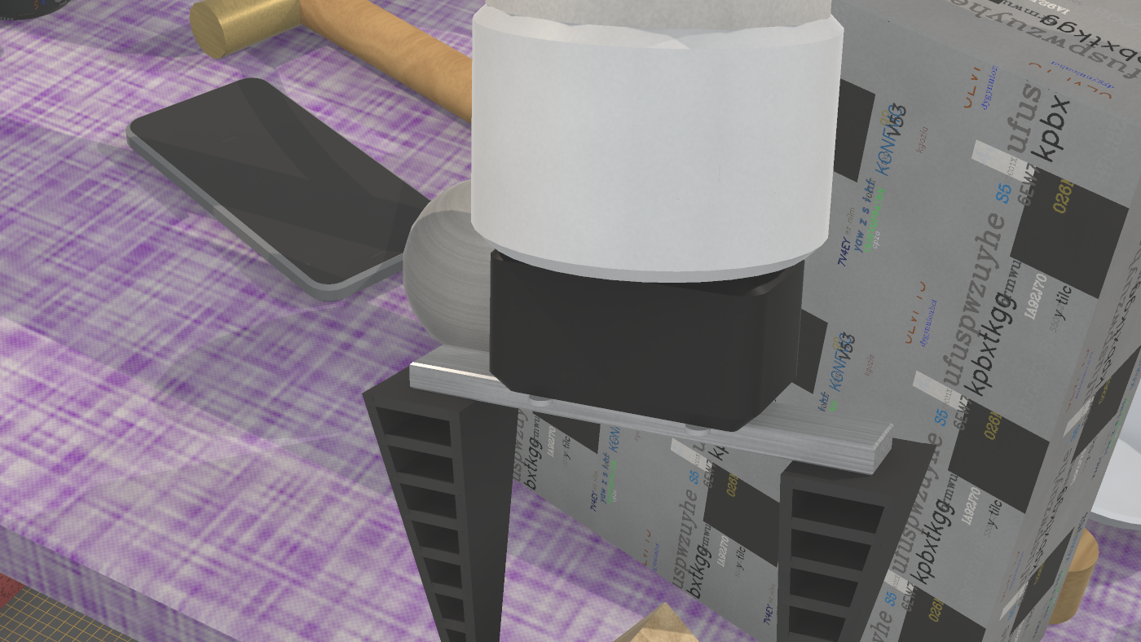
For this image, is the camera closer to the point at 963,343 or not, when compared with the phone at 284,185? Format: JSON
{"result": true}

For this image, is the camera closer to the point at 373,181 or not, when compared with the point at 684,173? Format: JSON
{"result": false}

For this image, is the camera closer to the point at 1033,160 or not, when compared with the point at 661,154? Format: JSON
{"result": false}

Estimate the real-world distance between the phone at 284,185 and the point at 963,343. Report lengths in m. No need to be exact. Format: JSON
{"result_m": 0.35}

Camera-to-point at 811,361 range in m? No need to be exact. Format: JSON
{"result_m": 0.44}

is the point at 786,394 further away than 0.92 metres from cam
Format: JSON
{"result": false}

What's the distance between the point at 786,394 and the point at 661,154 in m? No need to be exact. Format: JSON
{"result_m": 0.17}

Please give distance of the point at 373,181 from the point at 811,361. Report lengths in m. No need to be exact. Format: JSON
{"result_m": 0.29}

